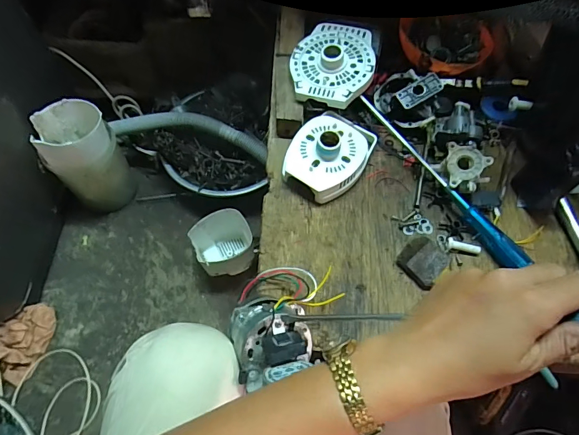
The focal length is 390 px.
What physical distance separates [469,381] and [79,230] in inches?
33.36

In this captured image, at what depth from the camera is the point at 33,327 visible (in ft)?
2.422

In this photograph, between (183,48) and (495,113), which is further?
(183,48)

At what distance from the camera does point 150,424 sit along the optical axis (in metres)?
0.319

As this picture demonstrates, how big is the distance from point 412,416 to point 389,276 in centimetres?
17.5

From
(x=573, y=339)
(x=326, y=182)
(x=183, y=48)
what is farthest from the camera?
(x=183, y=48)

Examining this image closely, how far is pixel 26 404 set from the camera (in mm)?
707

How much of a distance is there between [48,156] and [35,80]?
15.1 centimetres

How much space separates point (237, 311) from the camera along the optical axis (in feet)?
1.284

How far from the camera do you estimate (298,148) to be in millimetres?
528

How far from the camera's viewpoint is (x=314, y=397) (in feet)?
0.801

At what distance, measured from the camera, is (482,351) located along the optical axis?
0.235 meters

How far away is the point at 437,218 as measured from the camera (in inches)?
20.37

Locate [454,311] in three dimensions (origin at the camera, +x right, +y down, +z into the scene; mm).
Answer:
(105, 60, 249)

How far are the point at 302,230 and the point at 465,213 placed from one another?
0.211 m

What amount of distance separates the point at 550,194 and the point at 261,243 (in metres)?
0.359

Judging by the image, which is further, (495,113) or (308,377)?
(495,113)

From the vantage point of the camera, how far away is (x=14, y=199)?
70.9 centimetres

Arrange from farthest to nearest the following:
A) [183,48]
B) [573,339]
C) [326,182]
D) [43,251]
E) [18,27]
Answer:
[183,48], [43,251], [18,27], [326,182], [573,339]

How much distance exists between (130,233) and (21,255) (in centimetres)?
20.3

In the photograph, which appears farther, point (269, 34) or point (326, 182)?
point (269, 34)

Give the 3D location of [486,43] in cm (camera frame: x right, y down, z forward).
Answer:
(29.4, -26.0, 58.4)

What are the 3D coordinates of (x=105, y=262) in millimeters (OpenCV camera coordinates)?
(-390, 96, 832)
